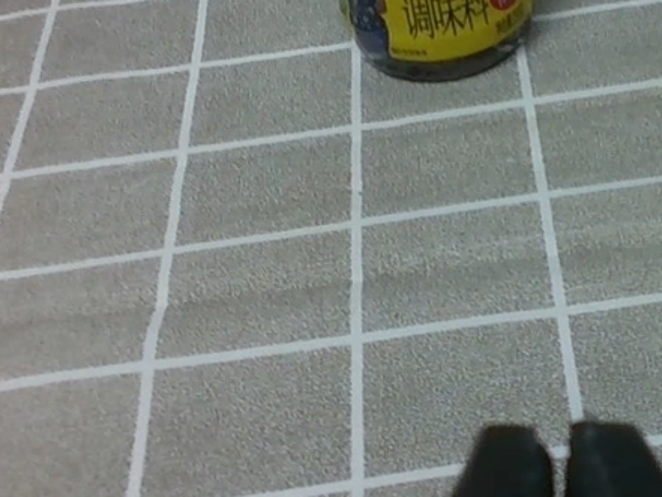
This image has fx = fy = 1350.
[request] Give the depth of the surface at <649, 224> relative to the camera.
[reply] about 0.319 m
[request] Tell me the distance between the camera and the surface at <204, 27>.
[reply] about 0.415 m
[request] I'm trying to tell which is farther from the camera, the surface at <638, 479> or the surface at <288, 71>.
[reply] the surface at <288, 71>
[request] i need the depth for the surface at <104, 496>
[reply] about 0.297 m
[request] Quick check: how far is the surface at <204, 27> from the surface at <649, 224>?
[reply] about 0.161 m
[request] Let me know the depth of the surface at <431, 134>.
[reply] about 0.359 m
